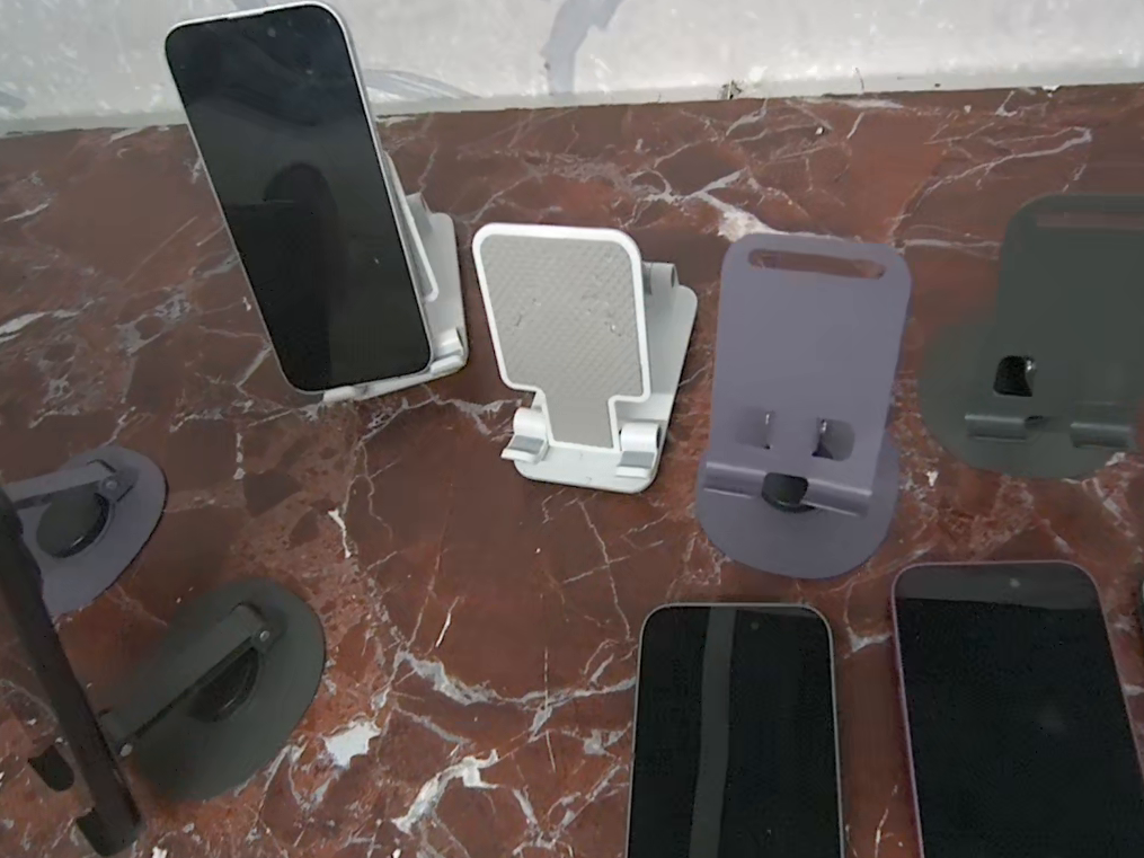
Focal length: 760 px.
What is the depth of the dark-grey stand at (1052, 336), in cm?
28.4
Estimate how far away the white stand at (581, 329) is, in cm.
31.8
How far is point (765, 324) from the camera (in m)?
0.250
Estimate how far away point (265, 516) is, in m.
0.359
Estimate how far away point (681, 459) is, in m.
0.337
